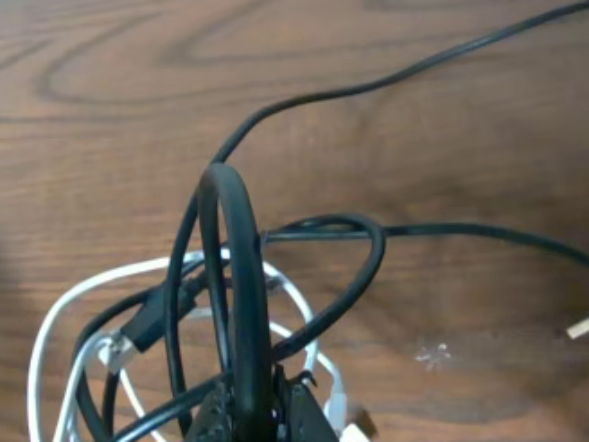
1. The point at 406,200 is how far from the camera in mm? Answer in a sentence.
From the lens, the point at 406,200 is about 299 millimetres away.
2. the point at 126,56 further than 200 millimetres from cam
yes
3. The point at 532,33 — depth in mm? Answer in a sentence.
Looking through the camera, the point at 532,33 is about 319 millimetres away.
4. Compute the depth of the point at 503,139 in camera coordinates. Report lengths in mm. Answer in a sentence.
The estimated depth of the point at 503,139 from the camera is 298 millimetres.
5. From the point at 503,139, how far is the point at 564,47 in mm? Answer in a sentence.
Going straight from the point at 503,139 to the point at 564,47 covers 60 millimetres.
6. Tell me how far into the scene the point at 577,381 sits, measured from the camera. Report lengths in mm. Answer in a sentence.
Seen from the camera, the point at 577,381 lies at a depth of 246 millimetres.
